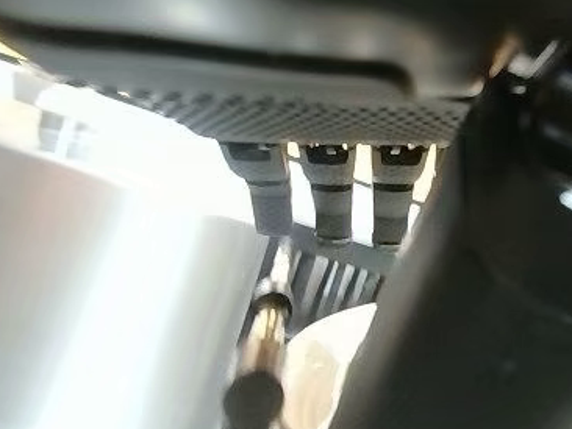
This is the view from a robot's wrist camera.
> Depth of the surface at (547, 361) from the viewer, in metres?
0.053 m
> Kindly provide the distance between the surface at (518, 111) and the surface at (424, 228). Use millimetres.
18 mm
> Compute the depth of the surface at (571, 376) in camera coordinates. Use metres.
0.053 m
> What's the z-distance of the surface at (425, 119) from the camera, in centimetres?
6.8 cm
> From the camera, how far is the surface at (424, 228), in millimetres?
61 mm
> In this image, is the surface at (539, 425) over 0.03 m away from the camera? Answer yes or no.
yes
